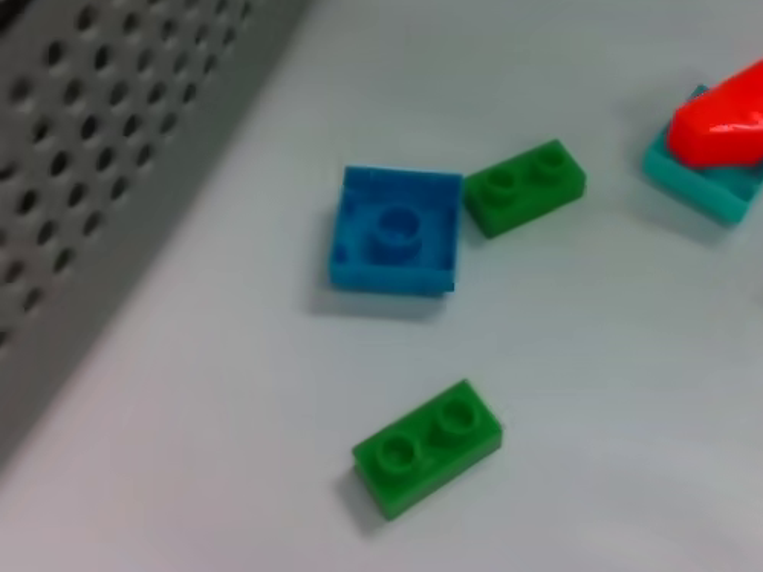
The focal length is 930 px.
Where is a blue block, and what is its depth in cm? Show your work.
Position in the image: (395, 236)
Opposite edges: (335, 226), (458, 236)
Apparent size = sqrt((458 - 335)**2 + (236 - 226)**2) = 123 px
Real size ~ 3.2 cm
Depth = focal length * real size / apparent size = 930 * 3.2 / 123 = 24.2 cm
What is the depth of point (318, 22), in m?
0.293
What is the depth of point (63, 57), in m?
0.174
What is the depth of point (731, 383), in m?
0.228
